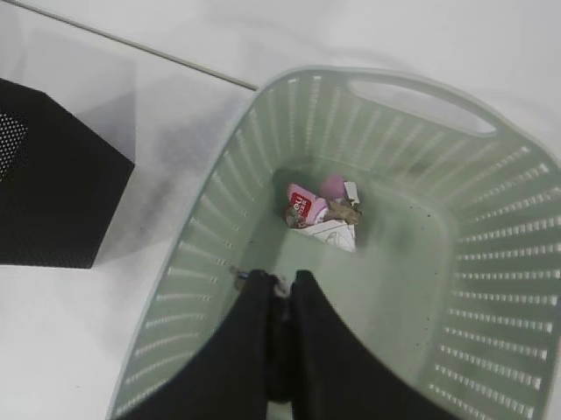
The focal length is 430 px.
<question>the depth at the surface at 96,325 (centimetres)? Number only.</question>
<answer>25.7</answer>
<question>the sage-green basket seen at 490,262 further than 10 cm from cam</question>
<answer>Yes</answer>
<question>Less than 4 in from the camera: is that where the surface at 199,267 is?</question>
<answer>No</answer>
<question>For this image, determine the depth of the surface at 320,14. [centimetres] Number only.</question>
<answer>30.4</answer>
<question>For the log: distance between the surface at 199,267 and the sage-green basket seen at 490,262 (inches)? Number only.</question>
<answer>6.0</answer>
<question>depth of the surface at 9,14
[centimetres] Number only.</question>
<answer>30.1</answer>
